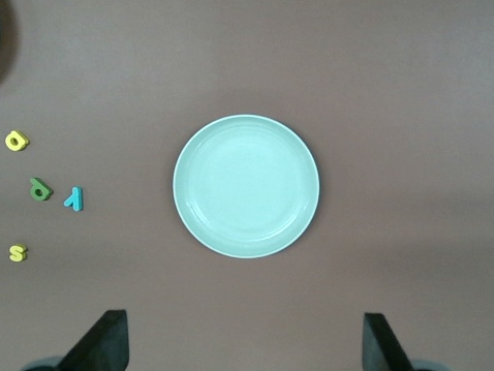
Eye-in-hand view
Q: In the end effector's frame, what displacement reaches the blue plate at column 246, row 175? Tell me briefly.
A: About 1.0 inches to the left, 0.6 inches up and 15.7 inches forward.
